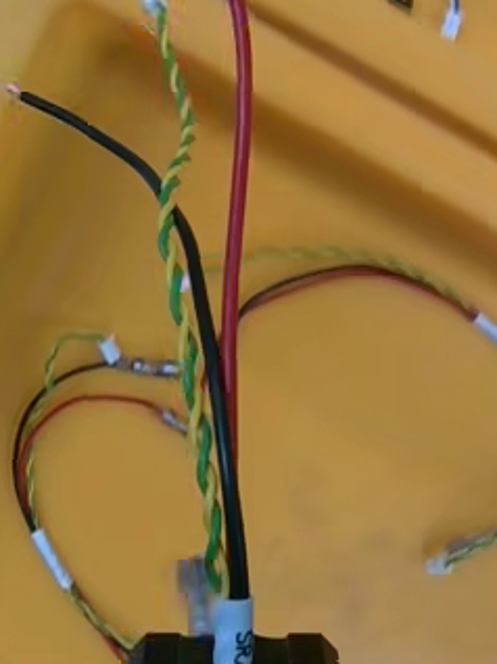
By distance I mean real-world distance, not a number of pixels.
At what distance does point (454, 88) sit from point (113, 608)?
21.8 cm

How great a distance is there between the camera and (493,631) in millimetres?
309

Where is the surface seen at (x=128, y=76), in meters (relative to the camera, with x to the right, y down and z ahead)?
(-0.038, -0.080, 0.252)

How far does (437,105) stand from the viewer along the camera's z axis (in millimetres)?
197

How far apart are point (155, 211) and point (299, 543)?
0.420 feet

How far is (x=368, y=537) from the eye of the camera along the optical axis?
0.30m

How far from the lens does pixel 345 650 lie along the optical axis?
31.2 centimetres

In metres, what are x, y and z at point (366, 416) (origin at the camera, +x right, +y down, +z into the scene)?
(0.040, 0.028, 0.287)

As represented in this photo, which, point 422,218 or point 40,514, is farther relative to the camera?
point 40,514

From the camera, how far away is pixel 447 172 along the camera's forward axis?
0.20 meters

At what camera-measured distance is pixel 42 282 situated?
10.84 inches

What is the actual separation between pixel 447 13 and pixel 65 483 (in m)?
0.20

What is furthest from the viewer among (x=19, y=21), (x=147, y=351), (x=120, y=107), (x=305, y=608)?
(x=305, y=608)

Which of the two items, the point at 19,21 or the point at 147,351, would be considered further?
the point at 147,351

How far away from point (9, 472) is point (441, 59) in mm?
201

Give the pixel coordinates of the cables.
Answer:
[241,199]

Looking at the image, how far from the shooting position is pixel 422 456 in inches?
11.46

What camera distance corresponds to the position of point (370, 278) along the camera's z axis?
274mm
